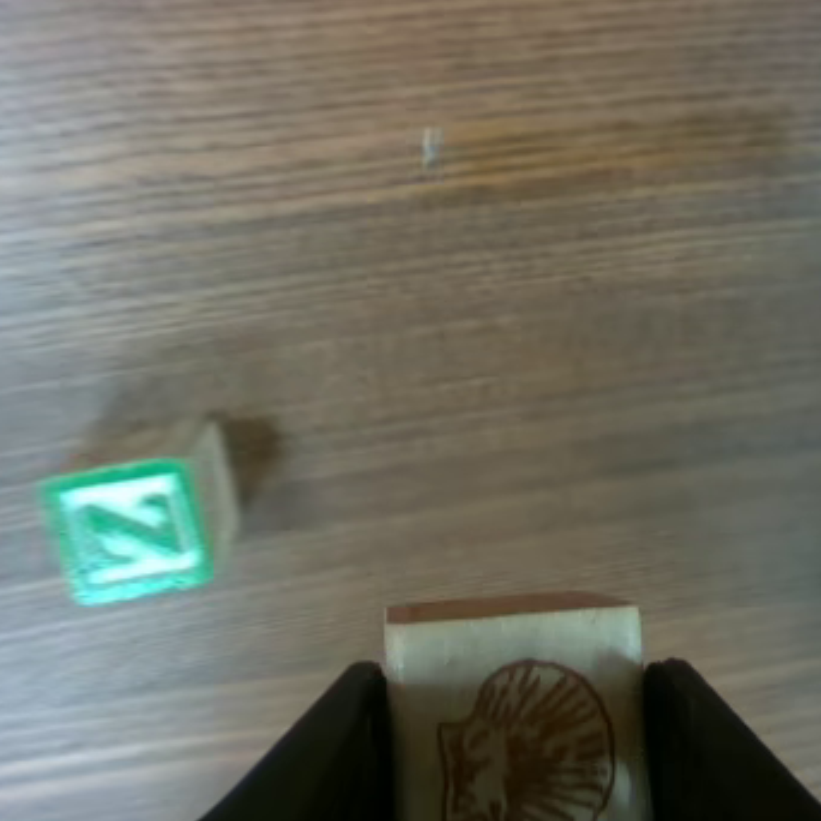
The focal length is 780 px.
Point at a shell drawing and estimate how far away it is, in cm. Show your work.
Location: (529, 752)
Opposite edges: (442, 758), (613, 758)
Size in the image = 613 - 442 = 171 px
Real size: about 1.9 cm
Depth = focal length * real size / size in the image = 780 * 1.9 / 171 = 8.7 cm
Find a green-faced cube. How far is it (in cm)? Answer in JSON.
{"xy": [145, 510], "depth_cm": 16.1}
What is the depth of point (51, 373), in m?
0.178
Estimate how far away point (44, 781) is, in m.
0.212
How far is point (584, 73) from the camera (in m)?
0.176
